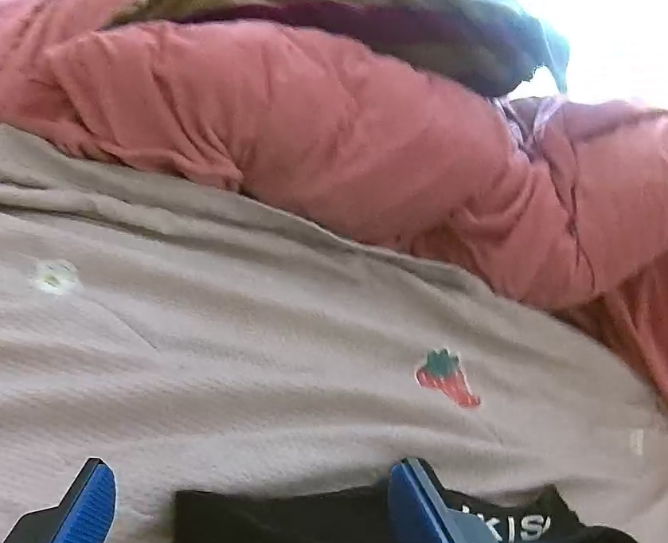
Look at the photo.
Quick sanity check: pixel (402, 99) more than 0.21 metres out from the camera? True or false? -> True.
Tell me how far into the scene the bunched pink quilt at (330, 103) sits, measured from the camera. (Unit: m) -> 0.421
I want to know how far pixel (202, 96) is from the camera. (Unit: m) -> 0.370
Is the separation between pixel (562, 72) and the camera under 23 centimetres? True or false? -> False.
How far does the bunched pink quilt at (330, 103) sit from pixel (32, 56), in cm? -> 30.6
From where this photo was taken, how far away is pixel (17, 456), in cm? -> 18.5
